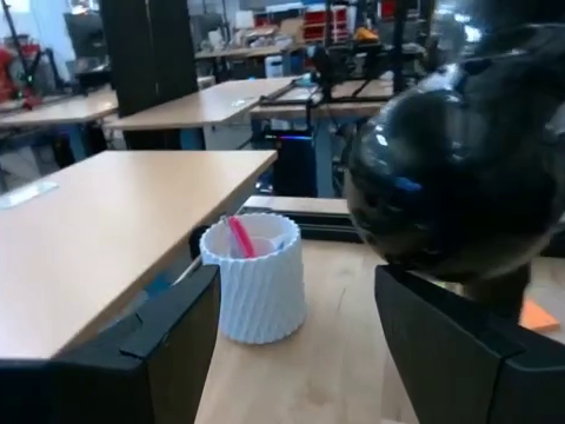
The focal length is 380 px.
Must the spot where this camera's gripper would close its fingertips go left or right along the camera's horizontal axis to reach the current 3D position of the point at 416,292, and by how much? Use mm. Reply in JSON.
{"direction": "right", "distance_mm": 24}

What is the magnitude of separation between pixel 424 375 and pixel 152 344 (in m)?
0.057

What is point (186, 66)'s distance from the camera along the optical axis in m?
2.651

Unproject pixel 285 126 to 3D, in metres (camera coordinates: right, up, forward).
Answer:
(0.015, 0.514, 2.306)

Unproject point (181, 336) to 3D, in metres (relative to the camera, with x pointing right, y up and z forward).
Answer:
(-0.019, -0.023, 0.069)

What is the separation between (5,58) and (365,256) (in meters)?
3.582

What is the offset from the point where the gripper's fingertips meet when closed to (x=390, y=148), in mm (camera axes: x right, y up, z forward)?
(22, 37, -8)

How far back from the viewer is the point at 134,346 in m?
0.059

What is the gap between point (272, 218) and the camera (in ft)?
1.539

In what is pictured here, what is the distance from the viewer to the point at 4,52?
2962 millimetres

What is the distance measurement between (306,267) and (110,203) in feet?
1.928

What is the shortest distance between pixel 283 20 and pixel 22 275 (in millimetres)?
4355

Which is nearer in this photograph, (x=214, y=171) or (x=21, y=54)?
(x=214, y=171)

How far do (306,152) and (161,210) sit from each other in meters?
1.394

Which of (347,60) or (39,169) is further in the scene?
(39,169)

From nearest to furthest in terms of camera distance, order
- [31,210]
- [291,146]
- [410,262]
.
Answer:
[410,262], [31,210], [291,146]

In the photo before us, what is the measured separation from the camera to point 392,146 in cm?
10.2

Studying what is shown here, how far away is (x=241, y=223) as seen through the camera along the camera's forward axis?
0.468 metres

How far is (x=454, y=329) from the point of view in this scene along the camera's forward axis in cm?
7.0

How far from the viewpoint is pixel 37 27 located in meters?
3.400

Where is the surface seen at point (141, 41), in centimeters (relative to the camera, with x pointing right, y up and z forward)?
(-81.6, 98.5, 217.3)

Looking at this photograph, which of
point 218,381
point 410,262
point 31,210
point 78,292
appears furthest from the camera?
point 31,210

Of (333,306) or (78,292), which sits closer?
(333,306)

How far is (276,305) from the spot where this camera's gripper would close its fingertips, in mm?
318

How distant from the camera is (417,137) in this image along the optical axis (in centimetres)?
10.0

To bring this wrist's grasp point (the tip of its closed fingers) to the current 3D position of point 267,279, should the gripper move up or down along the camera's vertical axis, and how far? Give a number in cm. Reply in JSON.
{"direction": "down", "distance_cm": 5.1}
